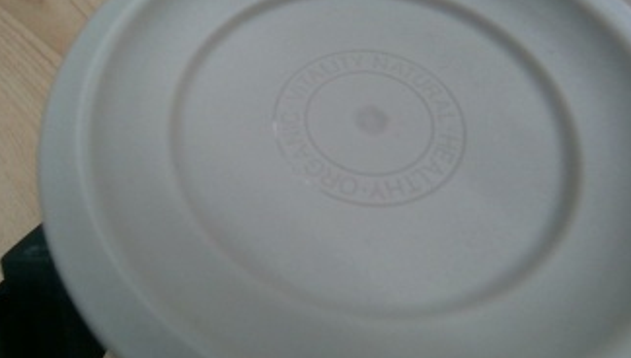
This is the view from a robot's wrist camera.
Roughly how much farther back than pixel <20, 117> is pixel <2, 10>?
2.5 cm
What is the true 3D distance from pixel <20, 117> to pixel <51, 45>?
3.6 cm
Could you work out the distance between pixel <76, 0> and pixel <2, 154>?
8.0 cm
For my depth test, please say which of pixel <76, 0> and pixel <2, 154> is the farther object.
Pixel <76, 0>
Depth of pixel <32, 28> from the viewer?
17.0 cm
I'd like the distance from the camera to pixel <51, 45>.
16.6 cm
What's the as-the-crow-flies distance from pixel <2, 10> to pixel <18, 143>?
7.4 cm
